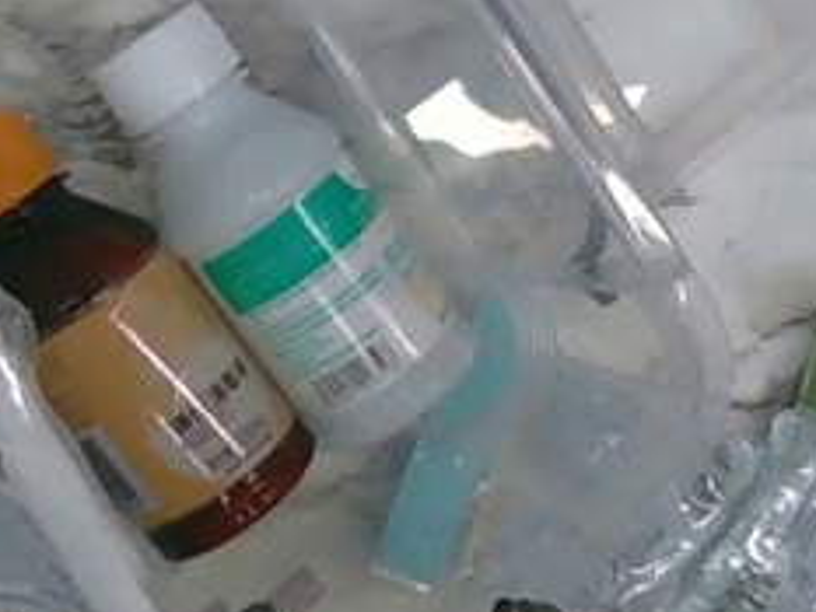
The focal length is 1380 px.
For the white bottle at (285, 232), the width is 4 centimetres.
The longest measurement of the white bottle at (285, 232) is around 10 centimetres.
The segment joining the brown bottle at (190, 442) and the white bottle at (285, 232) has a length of 5 centimetres.
